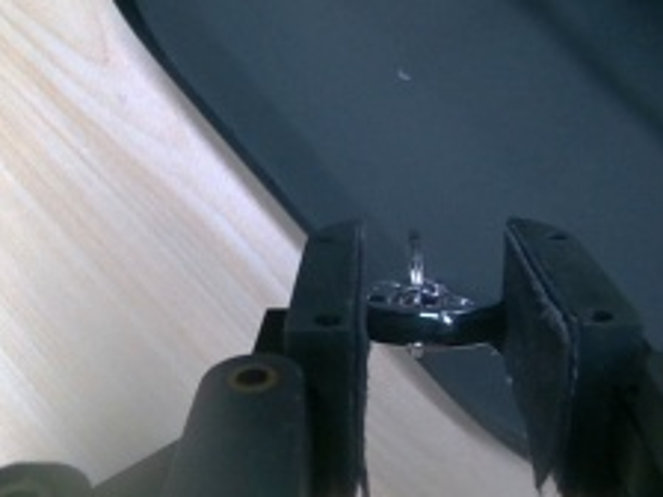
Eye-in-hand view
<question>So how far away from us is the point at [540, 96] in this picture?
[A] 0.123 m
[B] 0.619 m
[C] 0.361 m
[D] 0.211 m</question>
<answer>D</answer>
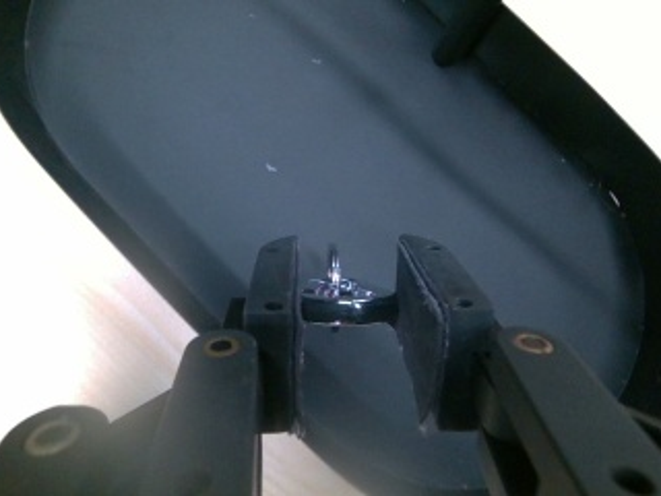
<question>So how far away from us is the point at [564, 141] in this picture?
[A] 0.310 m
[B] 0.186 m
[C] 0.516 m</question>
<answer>B</answer>
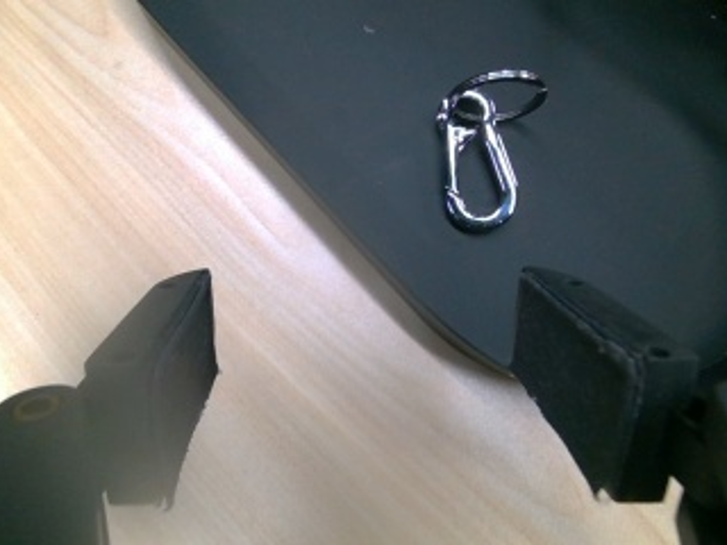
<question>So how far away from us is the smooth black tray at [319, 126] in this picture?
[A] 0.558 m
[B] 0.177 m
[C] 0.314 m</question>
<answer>B</answer>
